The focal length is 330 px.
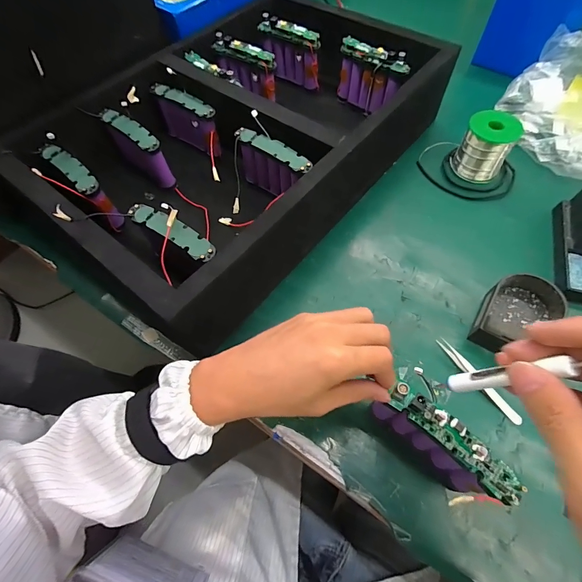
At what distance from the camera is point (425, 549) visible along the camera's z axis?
29.0 centimetres

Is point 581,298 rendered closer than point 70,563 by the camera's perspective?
No

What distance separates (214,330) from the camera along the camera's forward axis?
362 mm

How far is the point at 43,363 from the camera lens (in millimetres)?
622

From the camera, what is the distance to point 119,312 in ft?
1.343

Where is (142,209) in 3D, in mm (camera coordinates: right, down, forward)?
(-163, -89, 363)

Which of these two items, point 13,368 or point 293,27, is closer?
point 293,27

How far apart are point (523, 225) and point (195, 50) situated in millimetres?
542

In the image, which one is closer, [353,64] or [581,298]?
[581,298]

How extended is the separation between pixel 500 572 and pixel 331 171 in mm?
399

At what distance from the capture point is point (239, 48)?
511 mm

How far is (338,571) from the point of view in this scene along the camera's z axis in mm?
414

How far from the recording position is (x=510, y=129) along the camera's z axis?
0.458m

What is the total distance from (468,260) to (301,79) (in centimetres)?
42.7

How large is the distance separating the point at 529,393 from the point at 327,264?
294 millimetres

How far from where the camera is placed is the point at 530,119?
0.527 meters

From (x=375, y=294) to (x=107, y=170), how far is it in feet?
1.256

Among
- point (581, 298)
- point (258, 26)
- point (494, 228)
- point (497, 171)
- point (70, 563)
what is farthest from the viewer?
point (258, 26)

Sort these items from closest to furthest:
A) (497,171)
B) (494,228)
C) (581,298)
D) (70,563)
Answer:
(70,563) < (581,298) < (494,228) < (497,171)

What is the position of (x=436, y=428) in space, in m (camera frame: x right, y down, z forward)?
(0.113, 0.107, 0.259)

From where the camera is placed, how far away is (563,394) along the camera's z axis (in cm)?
15.2

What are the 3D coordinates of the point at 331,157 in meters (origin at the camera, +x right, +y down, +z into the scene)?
(0.045, -0.149, 0.371)

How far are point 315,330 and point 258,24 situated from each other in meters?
0.569
